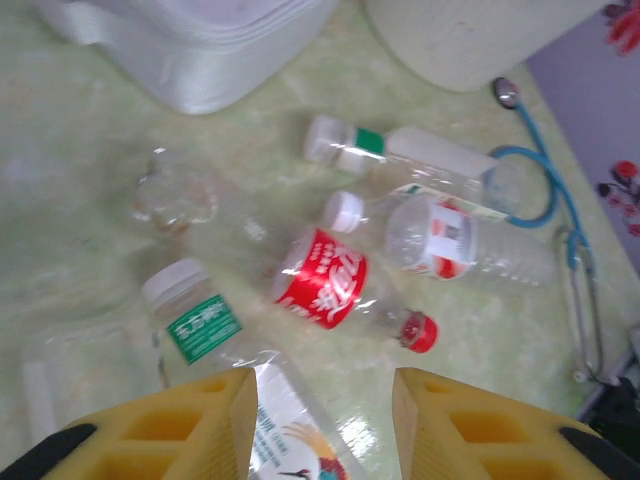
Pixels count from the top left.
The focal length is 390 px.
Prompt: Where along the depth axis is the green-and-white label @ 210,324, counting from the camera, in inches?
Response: 9.3 inches.

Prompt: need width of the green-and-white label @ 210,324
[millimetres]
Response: 26 millimetres.

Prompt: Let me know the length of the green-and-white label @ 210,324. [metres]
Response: 0.037 metres.

